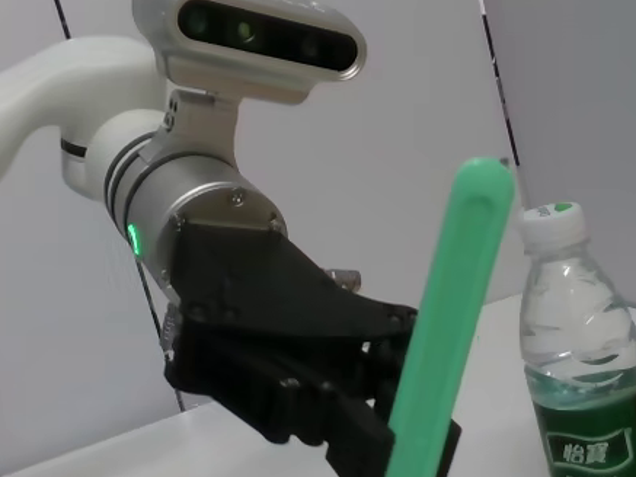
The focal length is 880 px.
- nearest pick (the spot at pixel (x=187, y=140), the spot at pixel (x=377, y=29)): the spot at pixel (x=187, y=140)
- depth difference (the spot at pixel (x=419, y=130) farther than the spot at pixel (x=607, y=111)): 5.4 in
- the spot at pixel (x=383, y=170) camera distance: 35.0 in
